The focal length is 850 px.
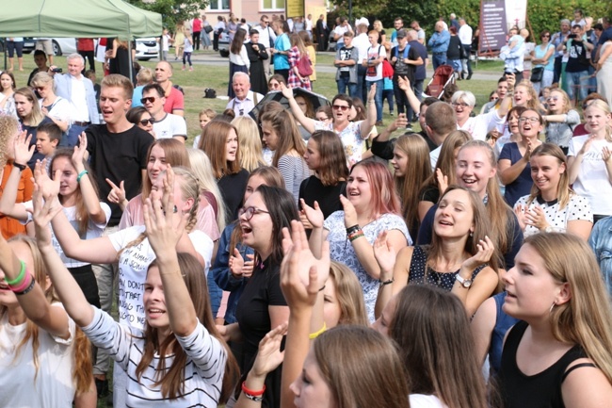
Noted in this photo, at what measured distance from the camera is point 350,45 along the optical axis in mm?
18766

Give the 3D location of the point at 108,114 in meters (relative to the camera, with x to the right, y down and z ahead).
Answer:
(-1.60, -0.73, 6.92)

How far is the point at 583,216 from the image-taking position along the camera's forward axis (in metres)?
6.16

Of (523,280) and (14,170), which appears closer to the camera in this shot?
(523,280)

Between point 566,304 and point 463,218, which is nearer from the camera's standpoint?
point 566,304

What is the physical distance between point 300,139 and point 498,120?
285 cm

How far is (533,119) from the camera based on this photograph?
312 inches

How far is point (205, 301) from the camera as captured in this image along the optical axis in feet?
12.7

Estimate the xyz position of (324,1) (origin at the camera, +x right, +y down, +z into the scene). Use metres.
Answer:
(0.96, -10.64, 44.78)

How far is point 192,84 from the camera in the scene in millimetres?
24281

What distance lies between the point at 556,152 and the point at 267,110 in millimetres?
3398

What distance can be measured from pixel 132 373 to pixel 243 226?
0.95m

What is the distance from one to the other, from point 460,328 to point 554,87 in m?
9.48

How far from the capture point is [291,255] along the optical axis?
3.12m

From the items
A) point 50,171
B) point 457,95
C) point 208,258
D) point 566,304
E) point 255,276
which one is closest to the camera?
point 566,304

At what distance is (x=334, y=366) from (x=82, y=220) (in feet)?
12.4

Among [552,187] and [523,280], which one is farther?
[552,187]

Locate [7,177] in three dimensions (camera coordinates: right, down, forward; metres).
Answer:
(-2.25, -0.20, 6.41)

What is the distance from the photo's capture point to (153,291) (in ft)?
12.3

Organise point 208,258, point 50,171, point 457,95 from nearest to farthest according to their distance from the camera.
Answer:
point 208,258 → point 50,171 → point 457,95

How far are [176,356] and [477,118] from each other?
6767 millimetres

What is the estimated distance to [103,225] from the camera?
5.96 m

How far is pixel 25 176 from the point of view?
21.3ft
